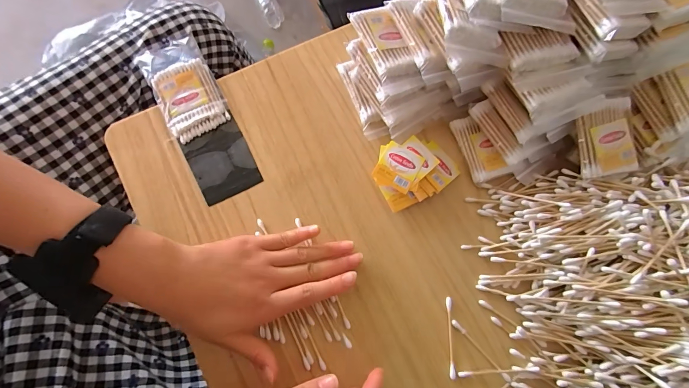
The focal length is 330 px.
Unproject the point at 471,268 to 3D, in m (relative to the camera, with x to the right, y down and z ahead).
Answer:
(0.126, 0.074, 0.327)

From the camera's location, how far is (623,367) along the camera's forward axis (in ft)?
0.926

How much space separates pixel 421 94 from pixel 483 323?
9.14 inches

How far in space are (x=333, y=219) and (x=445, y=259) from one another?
119mm

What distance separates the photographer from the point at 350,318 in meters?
0.309

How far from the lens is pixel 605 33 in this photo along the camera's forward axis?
0.258m

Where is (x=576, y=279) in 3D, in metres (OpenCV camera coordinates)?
(0.204, 0.075, 0.289)

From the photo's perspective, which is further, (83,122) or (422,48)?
(83,122)

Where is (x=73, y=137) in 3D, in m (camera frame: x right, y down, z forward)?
(-0.280, -0.059, 0.341)

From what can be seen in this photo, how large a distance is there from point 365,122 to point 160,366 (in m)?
0.326

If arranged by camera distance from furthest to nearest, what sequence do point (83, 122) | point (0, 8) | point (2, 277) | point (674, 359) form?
point (0, 8) → point (83, 122) → point (2, 277) → point (674, 359)

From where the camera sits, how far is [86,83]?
1.137 ft

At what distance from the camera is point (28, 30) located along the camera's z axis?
105.3 centimetres

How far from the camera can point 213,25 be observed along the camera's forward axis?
1.375ft

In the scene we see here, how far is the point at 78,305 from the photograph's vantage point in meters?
0.263

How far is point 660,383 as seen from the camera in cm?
25.4

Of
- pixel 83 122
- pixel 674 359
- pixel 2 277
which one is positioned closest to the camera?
pixel 674 359

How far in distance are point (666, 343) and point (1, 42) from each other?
165.2cm

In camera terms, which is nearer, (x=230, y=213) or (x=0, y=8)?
(x=230, y=213)

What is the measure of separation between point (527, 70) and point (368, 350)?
0.949ft

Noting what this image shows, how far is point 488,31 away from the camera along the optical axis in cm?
27.5

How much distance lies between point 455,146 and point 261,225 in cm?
22.1

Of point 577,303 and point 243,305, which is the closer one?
point 243,305
